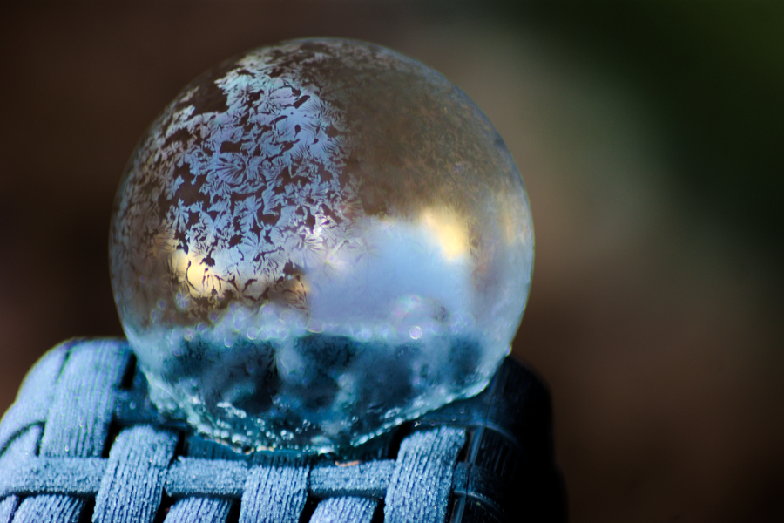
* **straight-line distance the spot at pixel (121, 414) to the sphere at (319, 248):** 1.8 in
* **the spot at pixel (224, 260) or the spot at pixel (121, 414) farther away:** the spot at pixel (121, 414)
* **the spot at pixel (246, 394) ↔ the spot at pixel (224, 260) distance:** 0.8 in
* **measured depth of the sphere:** 5.4 in
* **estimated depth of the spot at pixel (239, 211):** 5.4 in
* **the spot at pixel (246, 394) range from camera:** 5.7 in
